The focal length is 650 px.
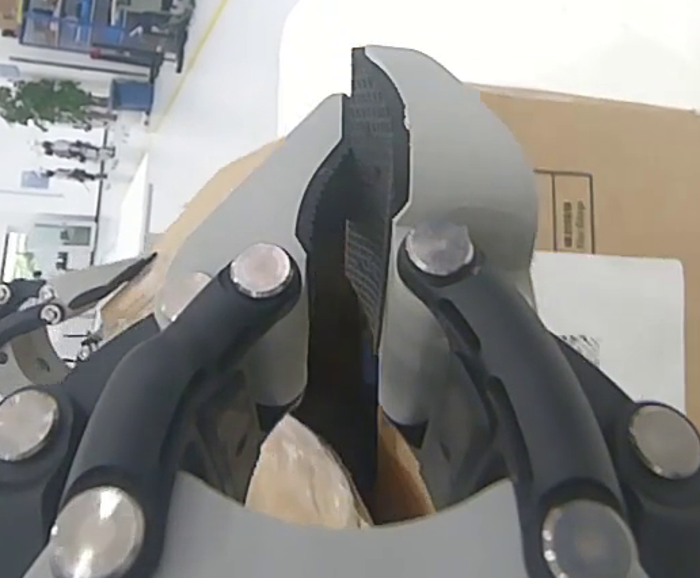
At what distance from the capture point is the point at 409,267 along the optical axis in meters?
0.090

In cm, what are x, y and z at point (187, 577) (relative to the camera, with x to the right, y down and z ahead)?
(-1.4, 2.4, 6.3)

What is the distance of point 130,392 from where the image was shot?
7.4cm

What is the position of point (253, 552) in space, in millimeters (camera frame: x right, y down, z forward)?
(-9, 23, 65)

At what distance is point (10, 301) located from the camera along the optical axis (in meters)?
0.323

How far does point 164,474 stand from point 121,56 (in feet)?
18.459

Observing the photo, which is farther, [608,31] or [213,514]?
[608,31]

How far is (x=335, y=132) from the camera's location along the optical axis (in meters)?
0.112

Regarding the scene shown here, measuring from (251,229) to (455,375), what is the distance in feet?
0.116

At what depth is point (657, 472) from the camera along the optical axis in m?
0.073

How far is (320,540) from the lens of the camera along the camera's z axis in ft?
0.217

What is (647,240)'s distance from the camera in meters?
0.211

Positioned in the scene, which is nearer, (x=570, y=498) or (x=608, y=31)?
(x=570, y=498)

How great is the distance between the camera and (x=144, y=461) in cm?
6.9

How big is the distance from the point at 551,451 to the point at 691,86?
273 millimetres

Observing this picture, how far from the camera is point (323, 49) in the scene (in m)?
0.734

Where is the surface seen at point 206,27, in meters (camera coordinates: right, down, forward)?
(-1.015, -1.718, 4.149)

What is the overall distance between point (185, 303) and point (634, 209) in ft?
0.550

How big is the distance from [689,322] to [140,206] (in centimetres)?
208.5

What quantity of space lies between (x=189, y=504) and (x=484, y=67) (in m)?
0.416
